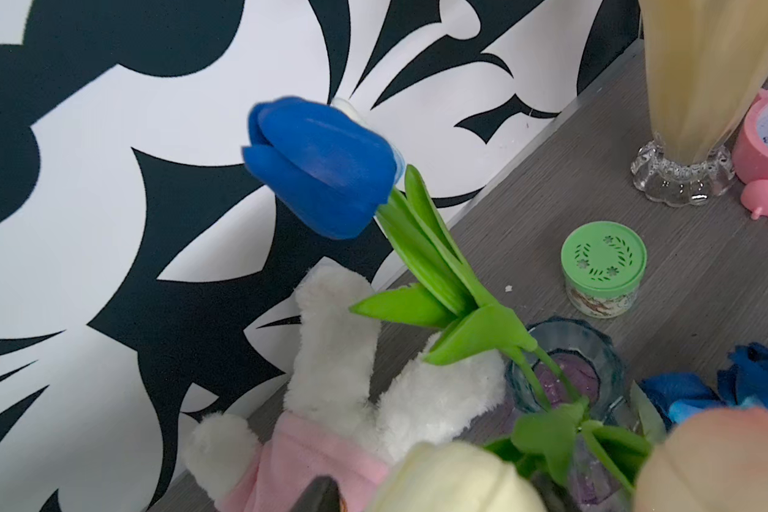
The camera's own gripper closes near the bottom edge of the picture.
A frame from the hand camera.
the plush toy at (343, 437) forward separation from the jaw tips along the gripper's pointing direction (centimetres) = 15
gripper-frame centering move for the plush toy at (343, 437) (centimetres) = 6 to the left / 15 down
